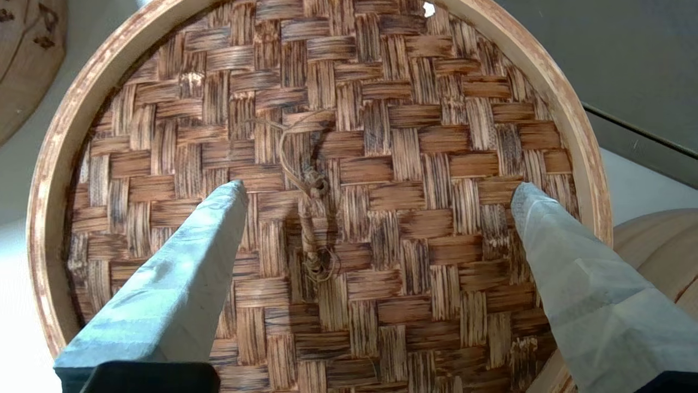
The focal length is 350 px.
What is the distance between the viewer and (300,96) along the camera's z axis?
0.572ft

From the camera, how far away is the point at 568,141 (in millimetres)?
172

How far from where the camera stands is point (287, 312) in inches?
6.56

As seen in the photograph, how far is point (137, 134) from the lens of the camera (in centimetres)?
17.8

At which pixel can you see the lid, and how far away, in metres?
[414,137], 0.171 metres

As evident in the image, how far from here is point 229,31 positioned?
0.183 m

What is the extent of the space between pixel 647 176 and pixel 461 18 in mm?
204

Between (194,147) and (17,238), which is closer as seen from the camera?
(194,147)

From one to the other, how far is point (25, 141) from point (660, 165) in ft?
1.603

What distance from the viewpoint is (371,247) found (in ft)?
0.544

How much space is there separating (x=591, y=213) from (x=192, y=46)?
0.217m

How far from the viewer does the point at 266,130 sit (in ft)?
0.568

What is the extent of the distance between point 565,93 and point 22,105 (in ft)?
1.212

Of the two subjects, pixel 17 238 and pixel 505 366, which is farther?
pixel 17 238

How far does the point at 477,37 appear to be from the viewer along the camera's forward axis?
0.181 m

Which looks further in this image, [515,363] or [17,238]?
[17,238]

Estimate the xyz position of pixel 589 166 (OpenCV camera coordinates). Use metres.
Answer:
(0.114, -0.015, 0.167)

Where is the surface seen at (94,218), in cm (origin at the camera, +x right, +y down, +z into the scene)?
(-13.0, 1.0, 17.6)
